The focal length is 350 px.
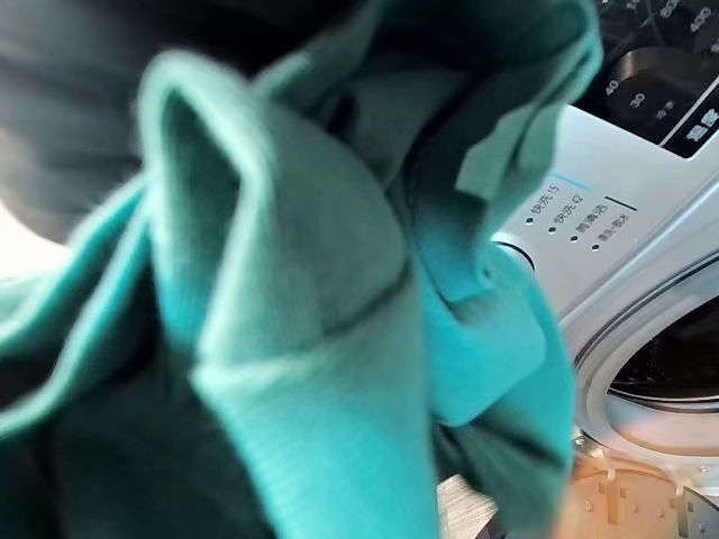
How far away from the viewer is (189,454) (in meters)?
0.06

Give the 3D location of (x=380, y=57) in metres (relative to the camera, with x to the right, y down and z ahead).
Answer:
(0.008, -0.044, 0.068)

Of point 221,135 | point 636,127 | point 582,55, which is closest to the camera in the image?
point 221,135

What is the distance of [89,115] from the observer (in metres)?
0.06

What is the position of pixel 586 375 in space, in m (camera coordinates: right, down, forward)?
(0.236, 0.085, 0.340)

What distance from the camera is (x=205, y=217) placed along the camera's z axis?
0.06 m

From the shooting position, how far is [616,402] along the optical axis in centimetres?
37.3

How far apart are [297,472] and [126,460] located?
0.106ft

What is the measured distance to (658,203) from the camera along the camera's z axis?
0.724 feet

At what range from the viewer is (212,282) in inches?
2.31

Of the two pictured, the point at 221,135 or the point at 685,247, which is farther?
the point at 685,247

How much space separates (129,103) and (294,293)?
0.145ft

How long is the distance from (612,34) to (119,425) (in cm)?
25.4

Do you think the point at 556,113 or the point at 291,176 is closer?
the point at 291,176

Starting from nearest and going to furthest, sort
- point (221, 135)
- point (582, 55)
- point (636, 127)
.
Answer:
point (221, 135) → point (582, 55) → point (636, 127)

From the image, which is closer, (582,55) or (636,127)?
(582,55)

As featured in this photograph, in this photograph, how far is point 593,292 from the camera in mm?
272

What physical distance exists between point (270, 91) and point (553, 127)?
0.199ft

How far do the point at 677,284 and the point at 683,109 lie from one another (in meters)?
0.13

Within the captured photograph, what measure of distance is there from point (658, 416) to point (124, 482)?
522mm

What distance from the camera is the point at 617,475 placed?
15.04 inches

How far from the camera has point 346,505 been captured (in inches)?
1.97

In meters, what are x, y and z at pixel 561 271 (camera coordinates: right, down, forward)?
(0.163, -0.012, 0.263)
